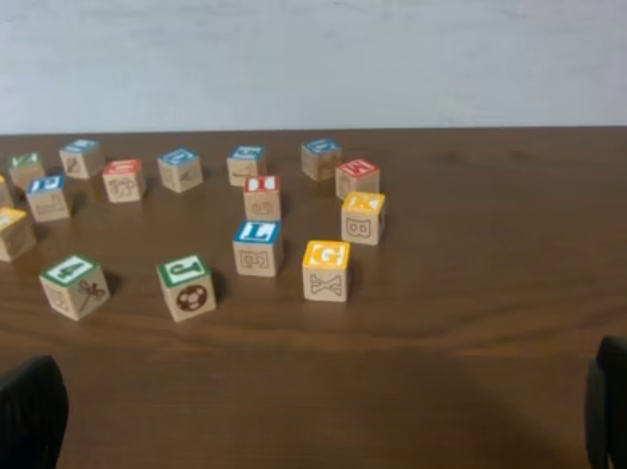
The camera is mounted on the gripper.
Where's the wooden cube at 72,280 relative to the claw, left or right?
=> Left, that's it.
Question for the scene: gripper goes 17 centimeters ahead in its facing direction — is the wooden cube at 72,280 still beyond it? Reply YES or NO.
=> YES
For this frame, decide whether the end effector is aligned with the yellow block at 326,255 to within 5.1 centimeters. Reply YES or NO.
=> NO
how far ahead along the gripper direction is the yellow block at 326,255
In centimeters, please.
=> Something like 23.8 centimeters.
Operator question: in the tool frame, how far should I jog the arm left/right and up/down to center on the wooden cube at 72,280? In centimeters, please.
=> Aligning the claw with the wooden cube at 72,280 in the gripper's own frame takes 16.3 centimeters to the left and 11.7 centimeters down.
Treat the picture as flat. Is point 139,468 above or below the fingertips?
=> Point 139,468 appears below the fingertips in the picture.
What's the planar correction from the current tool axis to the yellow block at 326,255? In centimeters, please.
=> Move the gripper 0.6 centimeters to the right and 10.7 centimeters down.
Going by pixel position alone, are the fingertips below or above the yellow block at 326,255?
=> The fingertips appear below the yellow block at 326,255 in the photo.
